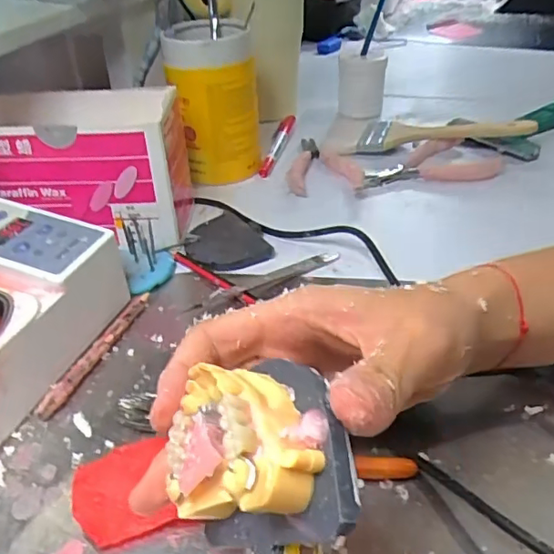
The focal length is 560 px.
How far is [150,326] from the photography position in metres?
0.371

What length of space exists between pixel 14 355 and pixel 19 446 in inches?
1.95

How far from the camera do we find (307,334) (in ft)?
0.727

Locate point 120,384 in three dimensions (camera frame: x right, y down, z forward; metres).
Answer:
(-0.094, 0.065, 0.330)

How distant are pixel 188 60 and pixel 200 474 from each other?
396 mm

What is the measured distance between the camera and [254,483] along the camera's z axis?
157 mm

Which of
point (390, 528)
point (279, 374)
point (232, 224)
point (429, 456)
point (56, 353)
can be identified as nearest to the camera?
point (279, 374)

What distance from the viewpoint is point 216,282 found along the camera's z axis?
402 mm

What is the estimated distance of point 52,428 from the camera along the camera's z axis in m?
0.305

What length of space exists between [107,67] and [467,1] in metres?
0.885

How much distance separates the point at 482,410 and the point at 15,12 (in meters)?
0.470

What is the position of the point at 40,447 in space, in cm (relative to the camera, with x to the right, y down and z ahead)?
(-12.7, 9.2, 29.5)

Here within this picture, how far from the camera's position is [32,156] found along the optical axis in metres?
0.402

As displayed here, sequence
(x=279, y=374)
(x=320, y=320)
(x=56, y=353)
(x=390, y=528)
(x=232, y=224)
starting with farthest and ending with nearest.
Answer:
1. (x=232, y=224)
2. (x=56, y=353)
3. (x=390, y=528)
4. (x=320, y=320)
5. (x=279, y=374)

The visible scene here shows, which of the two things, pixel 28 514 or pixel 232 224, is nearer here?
pixel 28 514

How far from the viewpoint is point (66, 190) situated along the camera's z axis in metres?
0.417

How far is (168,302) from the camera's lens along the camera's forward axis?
0.393 m

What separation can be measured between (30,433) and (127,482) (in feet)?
0.232

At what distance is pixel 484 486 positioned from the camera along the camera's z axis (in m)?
0.274

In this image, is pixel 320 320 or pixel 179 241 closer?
pixel 320 320

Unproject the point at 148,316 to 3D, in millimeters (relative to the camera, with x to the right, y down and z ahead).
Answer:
(-89, 27, 380)

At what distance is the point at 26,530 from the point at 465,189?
42.8 centimetres
